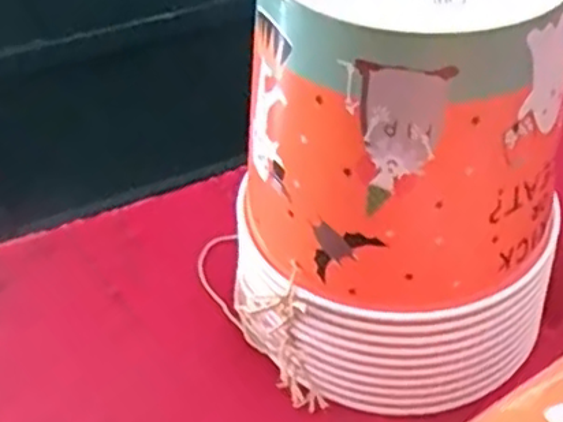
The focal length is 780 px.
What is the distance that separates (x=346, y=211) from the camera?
0.324 m

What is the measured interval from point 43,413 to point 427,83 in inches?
10.16

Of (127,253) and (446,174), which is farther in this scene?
(127,253)

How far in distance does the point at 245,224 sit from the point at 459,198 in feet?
0.419

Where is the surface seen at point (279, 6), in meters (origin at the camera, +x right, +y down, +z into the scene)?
(-0.001, -0.082, 0.315)

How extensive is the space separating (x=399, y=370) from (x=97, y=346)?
0.167m

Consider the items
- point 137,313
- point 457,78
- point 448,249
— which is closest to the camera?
point 457,78

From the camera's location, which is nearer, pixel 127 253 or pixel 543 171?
pixel 543 171

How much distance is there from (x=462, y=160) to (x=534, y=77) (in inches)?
1.65

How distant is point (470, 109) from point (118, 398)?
0.772ft

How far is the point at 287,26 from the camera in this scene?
0.312 meters

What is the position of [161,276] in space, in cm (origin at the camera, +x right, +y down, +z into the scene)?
(-7.0, 3.9, 46.8)

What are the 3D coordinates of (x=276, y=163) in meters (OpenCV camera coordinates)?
(-0.002, -0.021, 0.343)

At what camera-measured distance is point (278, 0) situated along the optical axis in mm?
315

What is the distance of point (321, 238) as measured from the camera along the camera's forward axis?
338 millimetres

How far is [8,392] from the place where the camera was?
0.420 m

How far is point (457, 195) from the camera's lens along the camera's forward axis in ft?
1.033

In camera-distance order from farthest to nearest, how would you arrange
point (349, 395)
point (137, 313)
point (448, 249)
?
point (137, 313), point (349, 395), point (448, 249)

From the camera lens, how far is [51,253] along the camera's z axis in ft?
1.622

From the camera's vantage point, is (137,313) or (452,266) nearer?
(452,266)

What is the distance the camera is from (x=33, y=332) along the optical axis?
0.449 metres

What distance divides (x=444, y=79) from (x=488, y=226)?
77mm

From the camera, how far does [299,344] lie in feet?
1.274
